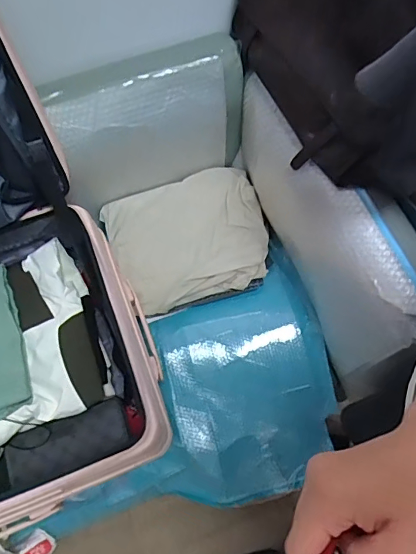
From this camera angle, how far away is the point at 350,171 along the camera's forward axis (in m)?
0.61

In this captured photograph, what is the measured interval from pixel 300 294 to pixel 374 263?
0.27 m

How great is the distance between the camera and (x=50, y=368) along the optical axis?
2.392ft

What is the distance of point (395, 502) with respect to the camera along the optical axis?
25.4 cm

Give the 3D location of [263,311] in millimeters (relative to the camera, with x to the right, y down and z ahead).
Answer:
(108, 67, 853)

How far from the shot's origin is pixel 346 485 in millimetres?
263

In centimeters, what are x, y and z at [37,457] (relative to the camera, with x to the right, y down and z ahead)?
(-27.4, 28.9, 70.2)

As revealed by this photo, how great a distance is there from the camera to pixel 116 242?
0.86 meters

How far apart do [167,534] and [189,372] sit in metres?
0.54

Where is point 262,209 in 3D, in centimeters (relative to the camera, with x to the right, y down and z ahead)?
(11.0, -13.5, 87.8)

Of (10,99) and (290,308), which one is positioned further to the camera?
(290,308)

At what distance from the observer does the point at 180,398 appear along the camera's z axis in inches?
31.40

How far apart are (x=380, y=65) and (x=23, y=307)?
2.183 ft

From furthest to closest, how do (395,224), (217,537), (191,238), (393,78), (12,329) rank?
1. (217,537)
2. (191,238)
3. (12,329)
4. (395,224)
5. (393,78)

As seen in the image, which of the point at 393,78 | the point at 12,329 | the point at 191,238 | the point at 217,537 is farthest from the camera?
the point at 217,537

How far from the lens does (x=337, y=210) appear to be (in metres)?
0.63

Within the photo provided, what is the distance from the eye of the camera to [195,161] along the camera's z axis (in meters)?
0.86

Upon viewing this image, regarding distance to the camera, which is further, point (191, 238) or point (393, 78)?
point (191, 238)

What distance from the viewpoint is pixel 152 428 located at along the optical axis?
59.4cm

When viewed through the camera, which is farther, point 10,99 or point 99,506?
point 99,506

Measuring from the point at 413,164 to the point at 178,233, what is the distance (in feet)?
1.55

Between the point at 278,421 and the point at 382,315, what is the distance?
12.51 inches

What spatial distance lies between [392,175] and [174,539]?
1.01 m
